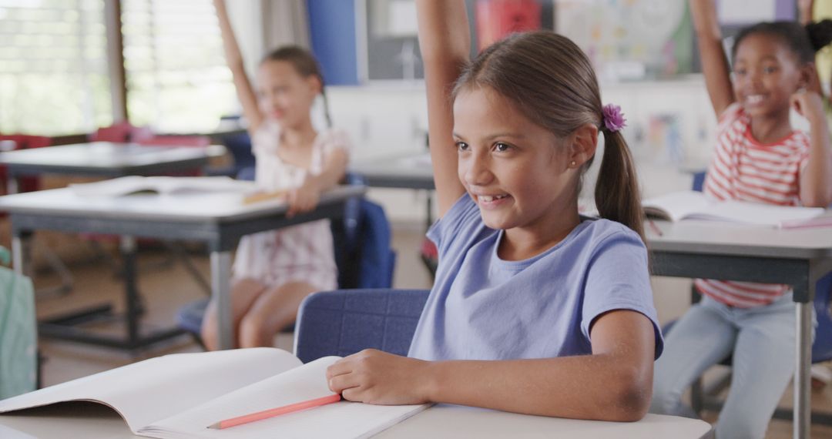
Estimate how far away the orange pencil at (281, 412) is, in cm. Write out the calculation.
Opposite edges: (209, 427), (341, 396)
Actual size across the line of sight ≈ 13.3 cm
Size in the image = √((341 - 209)² + (427 - 396)²) = 136 px
Focal length ≈ 930 px
Depth = focal length · actual size / size in the image = 930 · 13.3 / 136 = 90.9 cm
